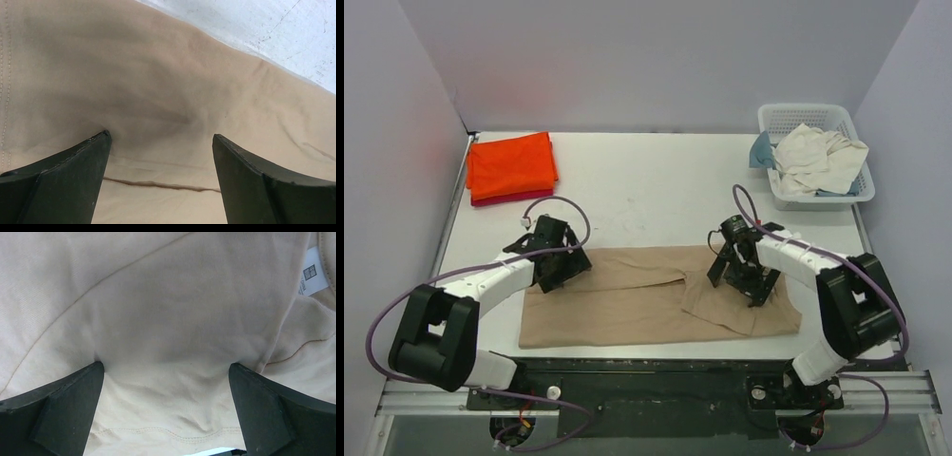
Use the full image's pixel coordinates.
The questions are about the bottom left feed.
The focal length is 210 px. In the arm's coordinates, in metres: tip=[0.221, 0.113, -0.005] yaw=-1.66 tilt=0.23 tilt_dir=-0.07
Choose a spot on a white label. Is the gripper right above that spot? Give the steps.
White label: pixel (313, 272)
Where the gripper would land: (165, 365)
Gap right in the picture ≈ 0.075 m
Gap up in the picture ≈ 0.069 m
Picture right, in the arm's axes = (cos(yaw), sin(yaw)) = (cos(-1.66), sin(-1.66)) = (-0.089, -0.996)
Picture up, in the arm's axes = (-sin(yaw), cos(yaw)) = (0.996, -0.089)
Move = gap right × picture right + gap up × picture up = 0.075 × (-0.089, -0.996) + 0.069 × (0.996, -0.089) = (0.062, -0.081) m
New position = tip + move = (0.221, 0.113) + (0.062, -0.081) = (0.283, 0.032) m
Length of the move = √(0.062² + (-0.081)²) = 0.102 m
Lined up (within 0.02 m)? 0.102 ≥ 0.02, so no
